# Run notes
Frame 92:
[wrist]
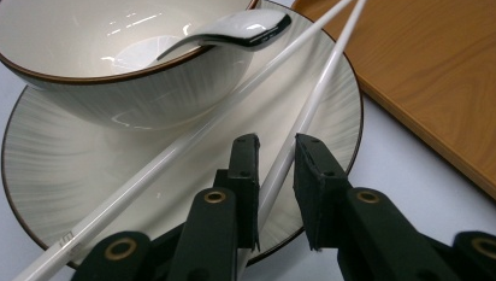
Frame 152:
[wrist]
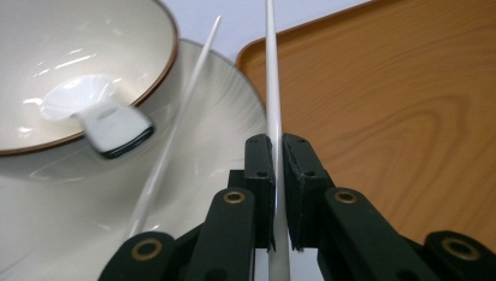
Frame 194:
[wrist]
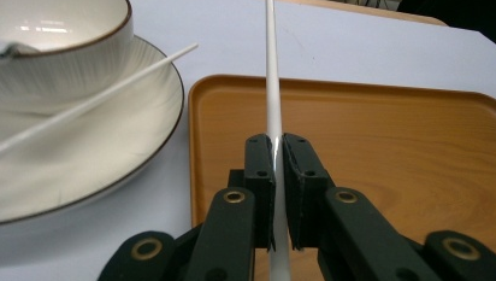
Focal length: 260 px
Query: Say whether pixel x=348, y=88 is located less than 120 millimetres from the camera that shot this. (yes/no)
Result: no
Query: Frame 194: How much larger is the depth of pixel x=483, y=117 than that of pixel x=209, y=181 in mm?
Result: ~130 millimetres
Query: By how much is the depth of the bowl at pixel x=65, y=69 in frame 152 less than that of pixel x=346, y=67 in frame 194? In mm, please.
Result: 165 millimetres
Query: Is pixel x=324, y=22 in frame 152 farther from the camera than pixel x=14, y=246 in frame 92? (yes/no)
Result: yes
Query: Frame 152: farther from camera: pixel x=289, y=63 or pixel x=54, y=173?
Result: pixel x=289, y=63
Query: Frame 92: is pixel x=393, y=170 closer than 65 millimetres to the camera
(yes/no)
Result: no
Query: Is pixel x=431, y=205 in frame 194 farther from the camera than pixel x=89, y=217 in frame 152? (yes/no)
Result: yes
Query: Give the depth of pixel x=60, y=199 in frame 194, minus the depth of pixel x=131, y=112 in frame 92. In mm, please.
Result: 42 millimetres
